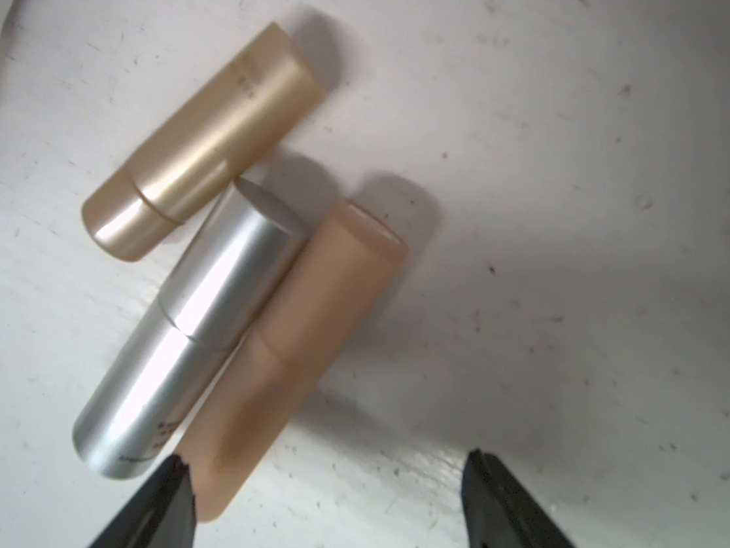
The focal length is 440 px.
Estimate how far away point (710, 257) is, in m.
0.10
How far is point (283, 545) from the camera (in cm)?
12.6
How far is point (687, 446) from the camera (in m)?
0.11
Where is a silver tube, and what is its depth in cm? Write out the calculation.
Position in the image: (239, 255)
Endpoints: (148, 309), (224, 359)
Apparent size = sqrt((224 - 148)^2 + (359 - 309)^2) = 91 px
Actual size: about 2.1 cm
Distance = focal length * actual size / apparent size = 440 * 2.1 / 91 = 10.2 cm
